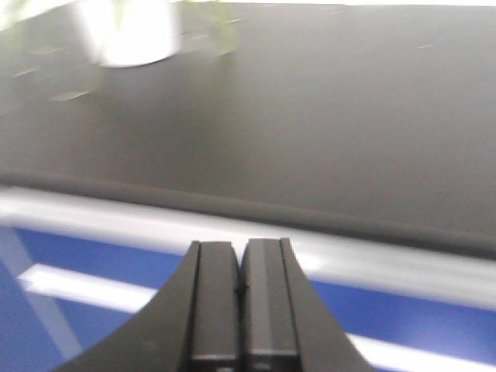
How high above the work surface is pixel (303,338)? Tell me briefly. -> It's 14.4 centimeters up.
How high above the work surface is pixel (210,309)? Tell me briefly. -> It's 13.8 centimeters up.
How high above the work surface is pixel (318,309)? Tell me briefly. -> It's 13.9 centimeters up.
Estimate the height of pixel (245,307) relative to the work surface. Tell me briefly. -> It's 13.6 centimeters up.
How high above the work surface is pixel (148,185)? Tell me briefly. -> Its height is 0.0 centimeters.
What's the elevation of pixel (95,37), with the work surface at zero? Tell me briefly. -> It's 4.6 centimeters up.
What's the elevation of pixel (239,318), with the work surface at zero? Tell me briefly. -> Its height is 13.8 centimeters.
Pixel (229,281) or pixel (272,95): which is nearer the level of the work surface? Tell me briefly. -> It's pixel (272,95).
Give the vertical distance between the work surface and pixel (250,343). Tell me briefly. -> It's 14.1 centimeters up.
